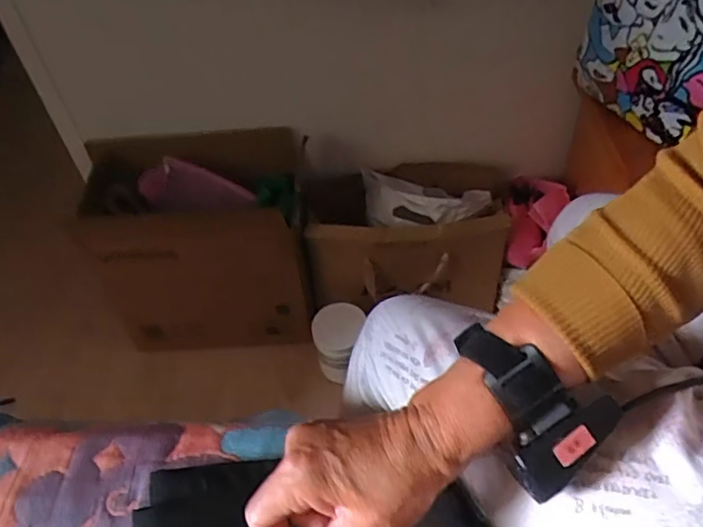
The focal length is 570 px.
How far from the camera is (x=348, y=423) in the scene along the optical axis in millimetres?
345

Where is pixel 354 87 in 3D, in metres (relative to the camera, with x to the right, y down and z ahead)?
(0.005, -0.343, 1.112)

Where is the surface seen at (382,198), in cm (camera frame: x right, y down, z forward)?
(5.8, -12.1, 105.2)

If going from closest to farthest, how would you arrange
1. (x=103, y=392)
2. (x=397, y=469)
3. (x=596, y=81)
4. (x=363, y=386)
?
(x=397, y=469)
(x=363, y=386)
(x=596, y=81)
(x=103, y=392)

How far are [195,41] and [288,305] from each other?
48.9 centimetres

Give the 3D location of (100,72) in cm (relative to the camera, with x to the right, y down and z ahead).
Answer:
(-42.6, -32.5, 97.0)

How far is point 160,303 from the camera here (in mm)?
1059

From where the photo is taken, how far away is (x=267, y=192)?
91.5 centimetres

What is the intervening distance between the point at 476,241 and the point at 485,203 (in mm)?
74

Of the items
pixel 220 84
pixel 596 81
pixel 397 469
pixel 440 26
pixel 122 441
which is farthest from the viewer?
pixel 220 84

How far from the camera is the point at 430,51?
3.255 ft

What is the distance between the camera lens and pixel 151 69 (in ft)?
3.090

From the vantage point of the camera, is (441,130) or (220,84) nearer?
(220,84)

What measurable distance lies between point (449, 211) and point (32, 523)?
0.749m

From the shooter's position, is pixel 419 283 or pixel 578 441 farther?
pixel 419 283

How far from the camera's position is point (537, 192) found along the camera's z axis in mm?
1074

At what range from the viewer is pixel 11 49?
896 mm

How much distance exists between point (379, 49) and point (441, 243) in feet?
1.137

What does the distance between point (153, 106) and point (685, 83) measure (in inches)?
33.94

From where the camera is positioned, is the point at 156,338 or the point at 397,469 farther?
the point at 156,338

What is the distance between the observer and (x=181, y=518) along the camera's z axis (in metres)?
0.382

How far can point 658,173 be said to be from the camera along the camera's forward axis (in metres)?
0.325

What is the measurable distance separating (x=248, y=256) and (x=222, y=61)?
32.8 cm
